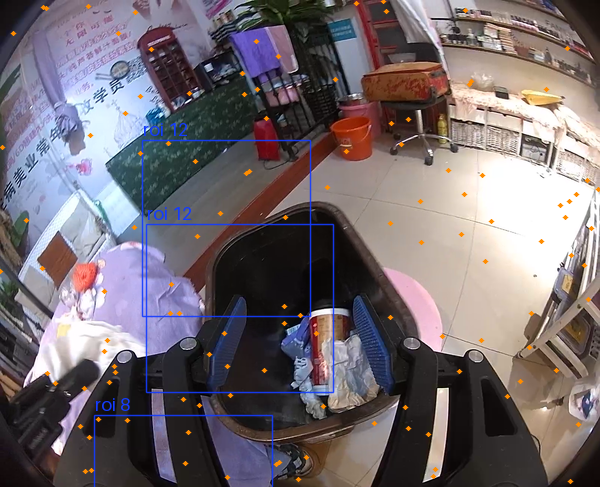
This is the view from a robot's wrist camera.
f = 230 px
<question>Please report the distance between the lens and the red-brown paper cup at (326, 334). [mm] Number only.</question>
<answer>383</answer>
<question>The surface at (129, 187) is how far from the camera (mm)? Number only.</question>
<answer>1754</answer>
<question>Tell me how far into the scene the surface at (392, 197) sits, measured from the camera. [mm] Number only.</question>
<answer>1154</answer>
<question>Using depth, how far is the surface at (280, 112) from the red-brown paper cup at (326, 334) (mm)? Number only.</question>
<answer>1431</answer>
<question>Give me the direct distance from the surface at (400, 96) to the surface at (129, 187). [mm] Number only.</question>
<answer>2365</answer>
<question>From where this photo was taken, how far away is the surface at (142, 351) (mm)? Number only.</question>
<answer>198</answer>
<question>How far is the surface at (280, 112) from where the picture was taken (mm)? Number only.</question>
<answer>1360</answer>
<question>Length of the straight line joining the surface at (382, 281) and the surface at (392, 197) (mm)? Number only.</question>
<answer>1067</answer>
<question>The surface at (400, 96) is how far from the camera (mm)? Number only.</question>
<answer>1040</answer>
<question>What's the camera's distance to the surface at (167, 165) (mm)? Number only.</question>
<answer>1968</answer>
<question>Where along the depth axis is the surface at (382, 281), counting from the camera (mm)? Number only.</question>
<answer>209</answer>
